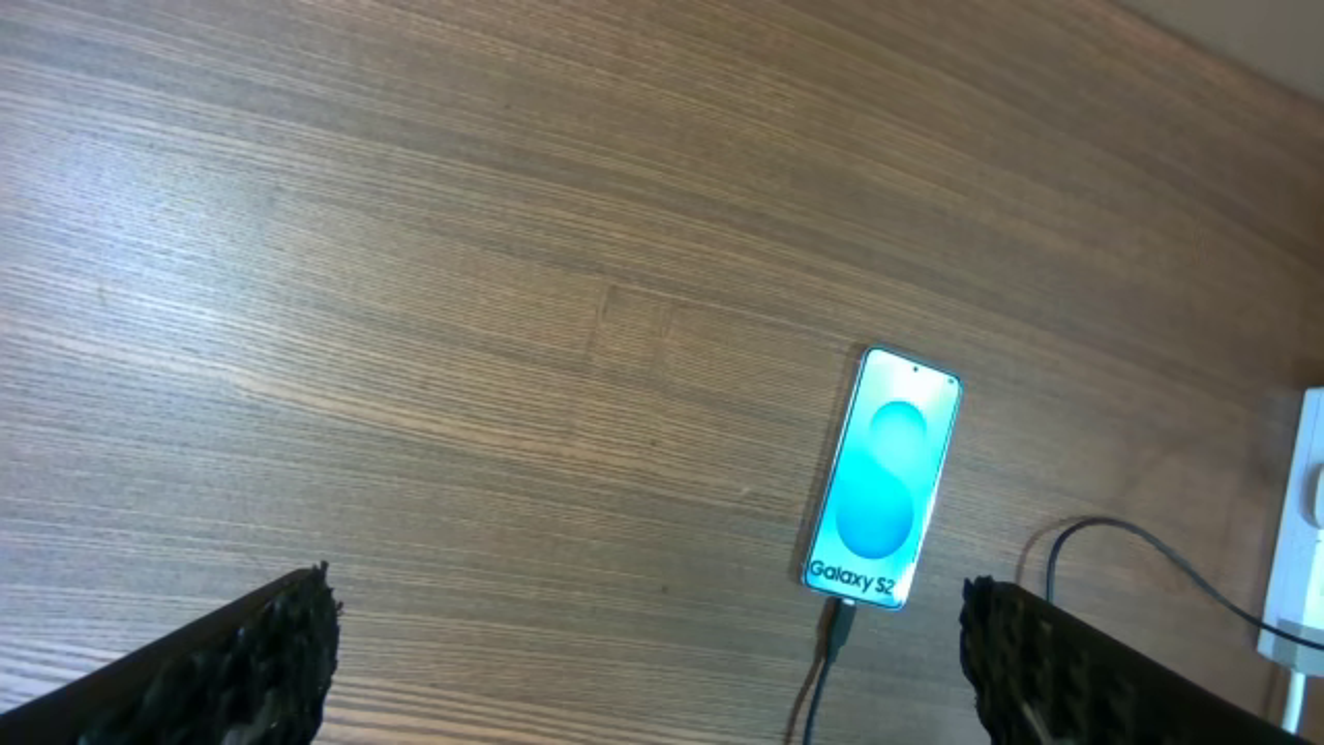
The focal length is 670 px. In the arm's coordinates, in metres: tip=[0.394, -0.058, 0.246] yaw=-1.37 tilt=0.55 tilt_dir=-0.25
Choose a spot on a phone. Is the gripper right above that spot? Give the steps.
Phone: pixel (880, 493)
Spot straight below the gripper: (529, 456)
Error right in the image ≈ 0.202 m
Error up in the image ≈ -0.024 m
Image right, in the arm's axes = (cos(yaw), sin(yaw)) = (cos(-1.37), sin(-1.37)) = (0.199, -0.980)
Image up, in the arm's axes = (-sin(yaw), cos(yaw)) = (0.980, 0.199)
Move = error right × image right + error up × image up = 0.202 × (0.199, -0.980) + (-0.024) × (0.980, 0.199) = (0.017, -0.203) m
Target = tip + move = (0.394, -0.058) + (0.017, -0.203) = (0.411, -0.261) m
Distance to move = √(0.017² + (-0.203)²) = 0.204 m
Lined up (within 0.02 m)? 0.204 ≥ 0.02, so no
